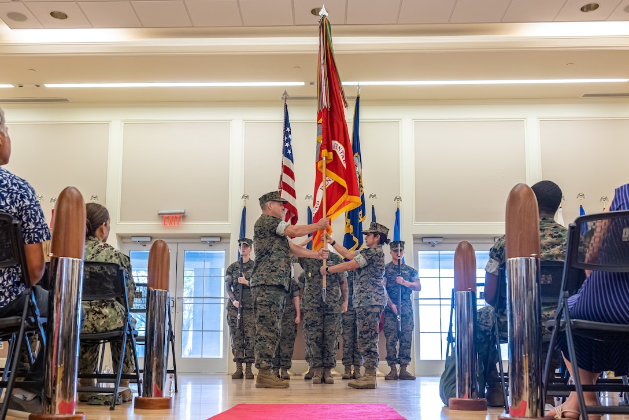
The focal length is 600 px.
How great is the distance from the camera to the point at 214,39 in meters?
7.48

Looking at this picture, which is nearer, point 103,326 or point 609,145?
point 103,326

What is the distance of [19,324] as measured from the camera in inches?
83.7

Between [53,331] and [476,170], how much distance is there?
760 cm

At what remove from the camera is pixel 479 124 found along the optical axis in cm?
897

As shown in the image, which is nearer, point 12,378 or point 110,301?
point 12,378

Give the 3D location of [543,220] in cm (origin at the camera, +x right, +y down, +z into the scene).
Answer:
(131, 6, 341)

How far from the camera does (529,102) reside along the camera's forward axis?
8.97m

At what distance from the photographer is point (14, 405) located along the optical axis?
2.58 meters

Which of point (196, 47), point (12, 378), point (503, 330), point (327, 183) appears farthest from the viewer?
point (196, 47)

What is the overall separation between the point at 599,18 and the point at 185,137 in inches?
228

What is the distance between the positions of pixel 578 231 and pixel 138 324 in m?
7.94

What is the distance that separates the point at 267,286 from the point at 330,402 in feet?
5.20

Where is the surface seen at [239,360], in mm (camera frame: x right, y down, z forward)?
(-945, 1886, 7496)

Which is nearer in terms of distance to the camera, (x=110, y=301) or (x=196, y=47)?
(x=110, y=301)

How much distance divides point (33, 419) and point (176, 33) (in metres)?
6.23

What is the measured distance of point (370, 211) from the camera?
8.67 meters

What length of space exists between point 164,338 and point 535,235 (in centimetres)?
225

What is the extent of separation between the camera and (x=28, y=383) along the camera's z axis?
2.16 meters

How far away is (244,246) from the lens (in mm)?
7629

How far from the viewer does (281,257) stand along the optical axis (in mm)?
5355

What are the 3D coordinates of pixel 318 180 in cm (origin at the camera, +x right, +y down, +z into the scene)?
(4, -29, 582)

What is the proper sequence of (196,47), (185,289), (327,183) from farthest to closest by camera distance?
(185,289) → (196,47) → (327,183)
